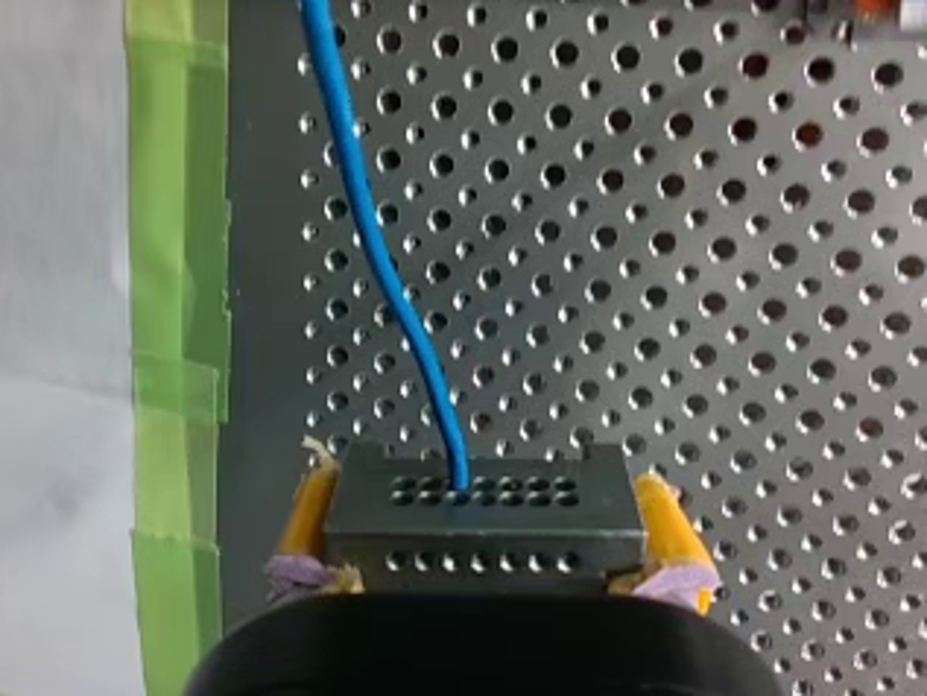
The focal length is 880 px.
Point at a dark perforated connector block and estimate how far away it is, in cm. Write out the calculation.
Pixel: (542, 530)
Endpoints: (329, 518), (639, 522)
Apparent size = √((639 - 329)² + (522 - 518)²) = 310 px
True size ≈ 4.3 cm
Depth = focal length · true size / apparent size = 880 · 4.3 / 310 = 12.2 cm
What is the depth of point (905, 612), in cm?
34.0
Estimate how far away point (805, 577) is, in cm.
34.4
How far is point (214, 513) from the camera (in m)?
0.394
